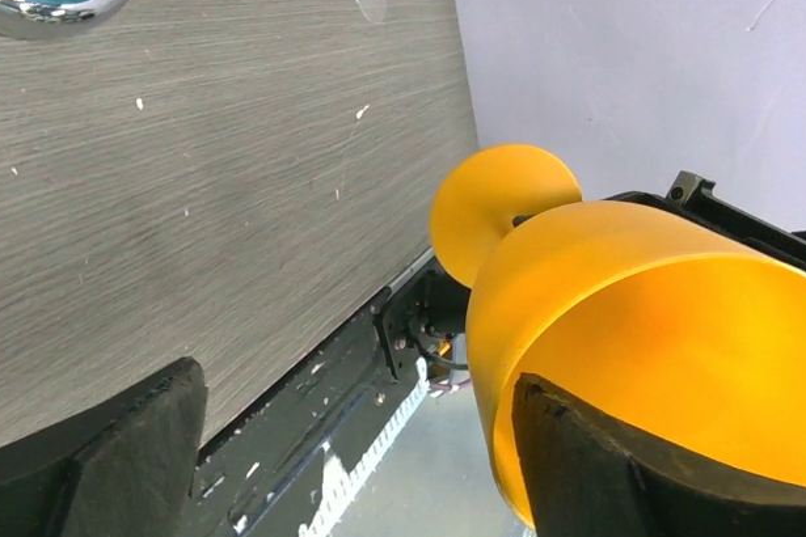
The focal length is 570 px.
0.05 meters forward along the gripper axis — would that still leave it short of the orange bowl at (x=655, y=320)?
No
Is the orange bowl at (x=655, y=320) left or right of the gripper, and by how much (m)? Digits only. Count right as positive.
0.086
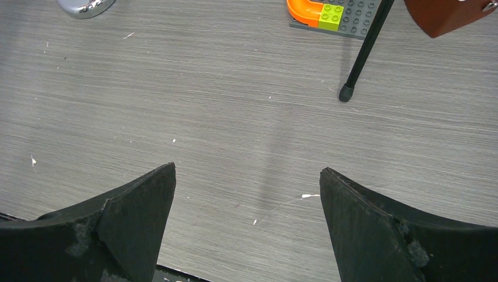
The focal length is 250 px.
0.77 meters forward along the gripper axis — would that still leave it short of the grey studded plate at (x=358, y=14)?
No
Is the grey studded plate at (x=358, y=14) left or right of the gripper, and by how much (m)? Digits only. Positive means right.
0.176
